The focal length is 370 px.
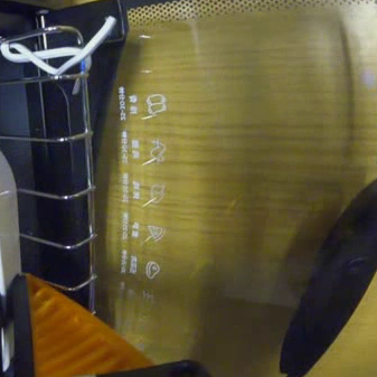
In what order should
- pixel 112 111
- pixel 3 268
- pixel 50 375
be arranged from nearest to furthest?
1. pixel 50 375
2. pixel 3 268
3. pixel 112 111

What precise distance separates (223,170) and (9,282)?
0.365 feet

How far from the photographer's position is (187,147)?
0.586ft

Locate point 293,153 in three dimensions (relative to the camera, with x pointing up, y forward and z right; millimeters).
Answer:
(16, 168, 51)

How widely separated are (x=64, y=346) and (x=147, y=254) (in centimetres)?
11.3

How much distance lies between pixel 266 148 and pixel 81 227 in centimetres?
9.8

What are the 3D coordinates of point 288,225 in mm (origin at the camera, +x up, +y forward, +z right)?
(-22, 182, 52)

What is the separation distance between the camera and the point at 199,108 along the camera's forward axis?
170mm

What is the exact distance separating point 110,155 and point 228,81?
0.249 ft

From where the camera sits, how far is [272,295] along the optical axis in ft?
0.658

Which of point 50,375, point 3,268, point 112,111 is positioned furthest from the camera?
point 112,111

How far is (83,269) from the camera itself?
17.9cm

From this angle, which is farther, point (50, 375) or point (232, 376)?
point (232, 376)

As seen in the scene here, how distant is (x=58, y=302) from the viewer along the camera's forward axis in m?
0.125

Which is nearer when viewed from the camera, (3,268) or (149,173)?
(3,268)

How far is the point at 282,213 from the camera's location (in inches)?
7.08

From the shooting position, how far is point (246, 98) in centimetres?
16.2

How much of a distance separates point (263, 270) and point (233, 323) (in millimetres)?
48

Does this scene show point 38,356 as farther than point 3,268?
No

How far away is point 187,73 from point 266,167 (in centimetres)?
6.2

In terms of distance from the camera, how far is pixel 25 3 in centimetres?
12.6

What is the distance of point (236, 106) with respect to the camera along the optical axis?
16.5 cm

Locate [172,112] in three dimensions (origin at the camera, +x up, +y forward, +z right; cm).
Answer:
(4.1, 17.4, -0.7)
